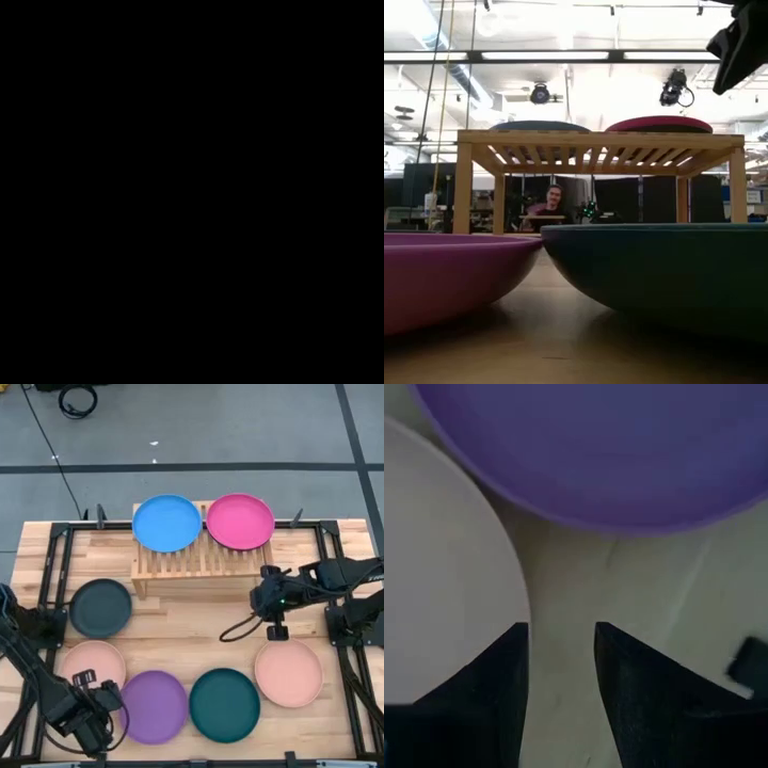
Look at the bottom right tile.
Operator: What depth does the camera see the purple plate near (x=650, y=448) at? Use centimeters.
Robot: 16.7 cm
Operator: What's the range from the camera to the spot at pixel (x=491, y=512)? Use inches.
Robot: 6.2 in
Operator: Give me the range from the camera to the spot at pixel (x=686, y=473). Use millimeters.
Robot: 166 mm
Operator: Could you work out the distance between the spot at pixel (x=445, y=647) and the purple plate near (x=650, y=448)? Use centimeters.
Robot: 14.6 cm
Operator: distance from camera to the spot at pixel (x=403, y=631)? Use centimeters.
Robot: 17.6 cm
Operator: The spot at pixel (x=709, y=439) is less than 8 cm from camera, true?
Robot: Nope
